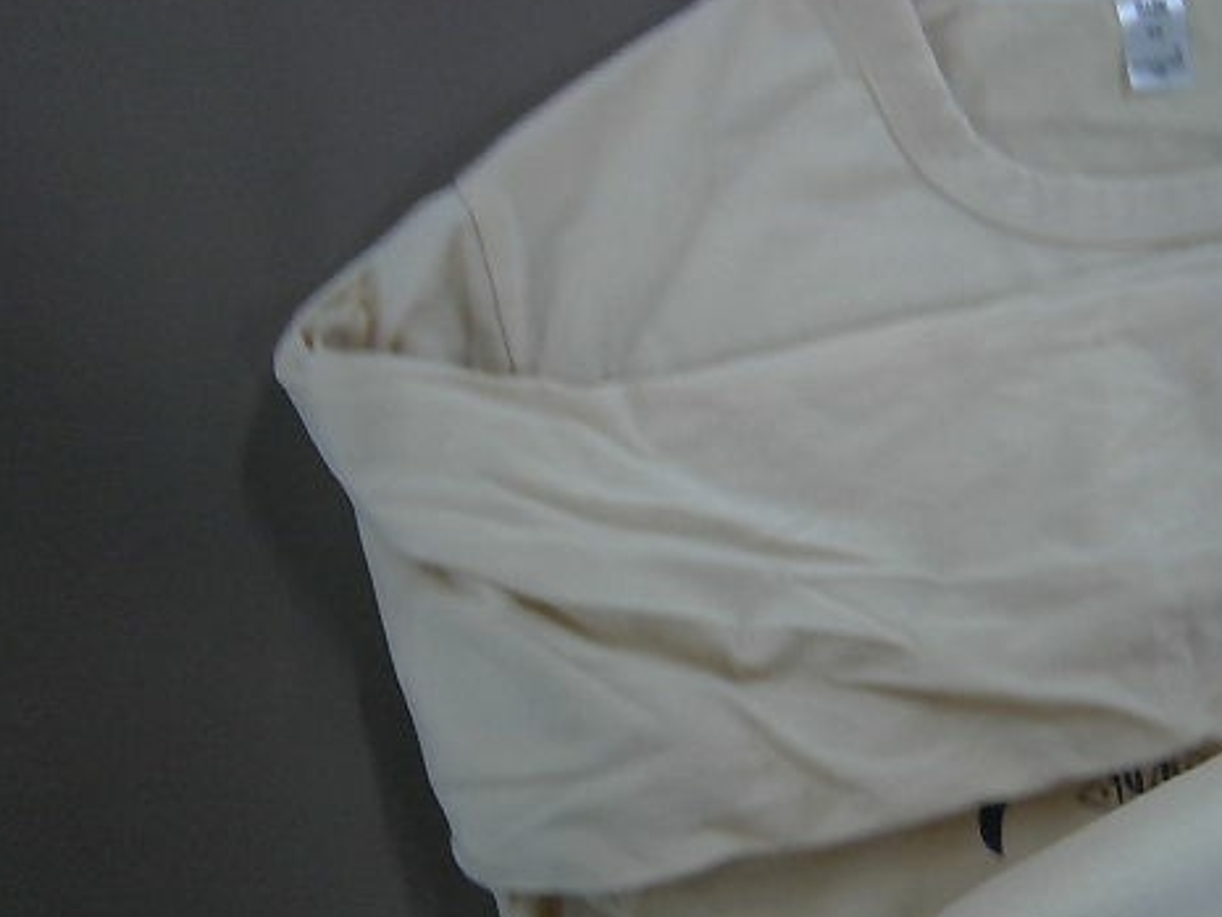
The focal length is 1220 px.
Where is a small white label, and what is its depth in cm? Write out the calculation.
Pixel: (1149, 14)
Edges: (1124, 43), (1189, 36)
Apparent size = √((1189 − 1124)² + (43 − 36)²) = 65 px
Physical size ≈ 2.0 cm
Distance = focal length × physical size / apparent size = 1220 × 2.0 / 65 = 37.5 cm
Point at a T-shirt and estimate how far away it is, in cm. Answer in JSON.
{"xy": [952, 447], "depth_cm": 31.4}
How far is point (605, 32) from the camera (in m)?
0.332
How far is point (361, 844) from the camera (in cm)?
29.6
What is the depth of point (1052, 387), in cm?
32.4
